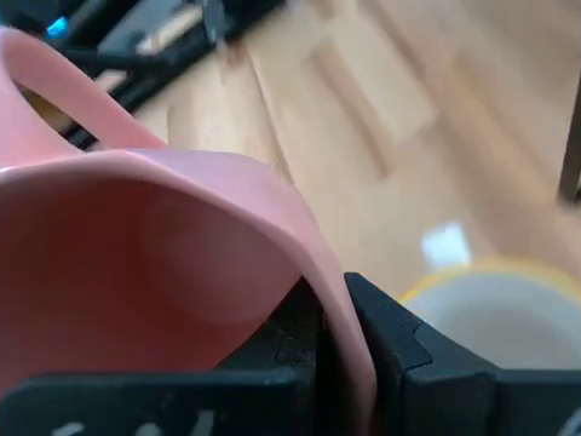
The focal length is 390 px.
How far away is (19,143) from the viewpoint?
75mm

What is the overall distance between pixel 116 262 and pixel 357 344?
0.08 m

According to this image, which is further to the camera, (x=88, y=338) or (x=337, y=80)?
(x=337, y=80)

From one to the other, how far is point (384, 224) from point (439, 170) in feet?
0.19

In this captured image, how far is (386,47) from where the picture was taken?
0.37m

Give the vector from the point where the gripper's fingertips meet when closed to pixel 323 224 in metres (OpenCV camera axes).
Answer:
(0.015, -0.014, 0.210)

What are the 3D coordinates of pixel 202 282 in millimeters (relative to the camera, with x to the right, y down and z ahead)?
(-30, 22, 135)

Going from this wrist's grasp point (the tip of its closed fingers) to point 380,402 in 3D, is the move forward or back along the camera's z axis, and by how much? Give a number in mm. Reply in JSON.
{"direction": "back", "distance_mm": 37}

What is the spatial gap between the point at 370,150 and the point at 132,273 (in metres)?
0.24

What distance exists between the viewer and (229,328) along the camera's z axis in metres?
0.14

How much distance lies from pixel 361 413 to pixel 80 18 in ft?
2.86

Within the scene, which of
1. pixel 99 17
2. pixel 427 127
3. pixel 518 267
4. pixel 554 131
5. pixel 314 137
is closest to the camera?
pixel 518 267

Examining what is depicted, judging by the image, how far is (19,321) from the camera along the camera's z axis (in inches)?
3.74

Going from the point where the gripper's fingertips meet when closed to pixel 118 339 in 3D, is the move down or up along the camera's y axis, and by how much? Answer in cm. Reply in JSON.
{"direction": "down", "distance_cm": 1.8}

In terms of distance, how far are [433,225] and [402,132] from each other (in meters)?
0.09

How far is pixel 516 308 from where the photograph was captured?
5.55 inches

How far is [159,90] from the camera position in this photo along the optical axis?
56.8cm

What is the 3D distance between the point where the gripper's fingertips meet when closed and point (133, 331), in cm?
6.7

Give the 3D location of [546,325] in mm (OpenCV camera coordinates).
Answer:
(92, 38, 136)

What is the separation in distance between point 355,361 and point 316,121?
0.33 m

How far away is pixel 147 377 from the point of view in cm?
3.5

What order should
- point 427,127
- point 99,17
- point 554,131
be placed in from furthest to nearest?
point 99,17 → point 427,127 → point 554,131

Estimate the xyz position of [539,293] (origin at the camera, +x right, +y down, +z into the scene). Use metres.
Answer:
(0.086, 0.026, 0.132)

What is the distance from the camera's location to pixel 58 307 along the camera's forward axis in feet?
0.34

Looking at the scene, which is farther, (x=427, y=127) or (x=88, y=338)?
(x=427, y=127)

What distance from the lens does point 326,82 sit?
39.3cm
